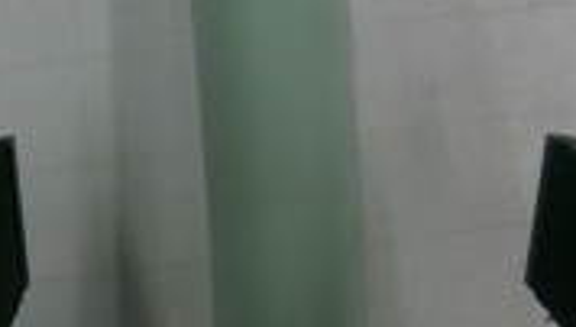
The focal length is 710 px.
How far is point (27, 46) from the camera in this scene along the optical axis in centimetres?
12.5

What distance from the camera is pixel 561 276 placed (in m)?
0.096

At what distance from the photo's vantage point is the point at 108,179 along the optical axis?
4.88 inches

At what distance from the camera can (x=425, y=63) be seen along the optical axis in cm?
13.3

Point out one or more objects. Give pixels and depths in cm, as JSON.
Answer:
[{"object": "whisk", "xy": [279, 137], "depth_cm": 10.5}]

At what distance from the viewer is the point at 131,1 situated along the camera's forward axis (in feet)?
0.421

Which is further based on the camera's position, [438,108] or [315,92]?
[438,108]

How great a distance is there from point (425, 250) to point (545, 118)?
0.108 feet

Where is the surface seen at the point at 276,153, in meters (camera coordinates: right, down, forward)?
(-0.002, -0.001, 0.104)

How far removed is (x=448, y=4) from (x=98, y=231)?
0.077 metres

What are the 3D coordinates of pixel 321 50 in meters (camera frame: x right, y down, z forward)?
(0.005, -0.017, 0.109)

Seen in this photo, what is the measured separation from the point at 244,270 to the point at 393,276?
0.035 meters

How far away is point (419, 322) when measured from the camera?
0.127 m

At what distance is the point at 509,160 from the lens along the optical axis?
0.132m

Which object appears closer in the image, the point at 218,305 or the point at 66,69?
the point at 218,305

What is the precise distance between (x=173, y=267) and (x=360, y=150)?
0.040 metres

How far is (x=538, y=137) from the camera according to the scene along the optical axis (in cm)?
13.3
